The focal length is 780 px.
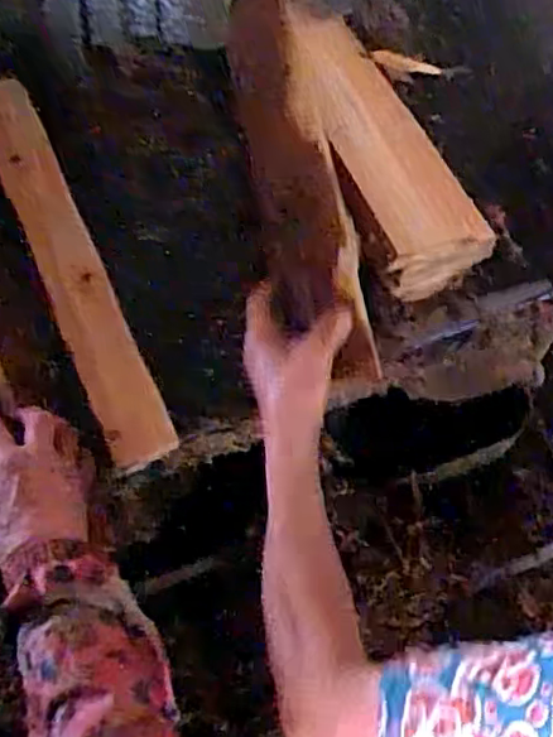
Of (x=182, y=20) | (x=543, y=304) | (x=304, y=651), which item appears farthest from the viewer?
(x=182, y=20)

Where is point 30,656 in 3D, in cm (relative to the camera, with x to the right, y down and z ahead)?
(-14.7, 17.3, 45.7)

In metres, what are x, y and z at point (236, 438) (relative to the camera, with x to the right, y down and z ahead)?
(-0.037, 0.066, 0.721)

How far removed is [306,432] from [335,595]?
4.87 inches

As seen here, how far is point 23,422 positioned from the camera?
59.8 centimetres

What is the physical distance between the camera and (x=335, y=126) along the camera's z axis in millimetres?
803

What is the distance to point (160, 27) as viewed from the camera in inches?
34.95

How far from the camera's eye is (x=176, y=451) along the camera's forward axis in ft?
2.284

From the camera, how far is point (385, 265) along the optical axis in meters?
0.694

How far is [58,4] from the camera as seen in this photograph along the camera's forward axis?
86.5 cm

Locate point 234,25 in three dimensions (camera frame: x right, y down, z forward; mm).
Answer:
(-46, -369, 863)

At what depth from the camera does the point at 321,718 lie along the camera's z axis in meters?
0.499

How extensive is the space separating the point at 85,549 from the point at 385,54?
2.048ft

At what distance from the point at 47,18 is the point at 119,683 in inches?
28.47

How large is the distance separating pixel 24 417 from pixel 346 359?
0.834ft

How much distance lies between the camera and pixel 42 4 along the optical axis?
86.1 cm

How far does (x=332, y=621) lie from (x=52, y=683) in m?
0.193

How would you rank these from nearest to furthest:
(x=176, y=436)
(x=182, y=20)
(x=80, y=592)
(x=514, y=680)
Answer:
(x=514, y=680) → (x=80, y=592) → (x=176, y=436) → (x=182, y=20)

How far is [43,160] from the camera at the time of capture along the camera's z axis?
846 millimetres

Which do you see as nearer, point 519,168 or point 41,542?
point 41,542

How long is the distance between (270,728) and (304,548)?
0.996 meters

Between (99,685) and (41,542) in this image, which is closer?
(99,685)

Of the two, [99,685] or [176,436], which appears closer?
[99,685]
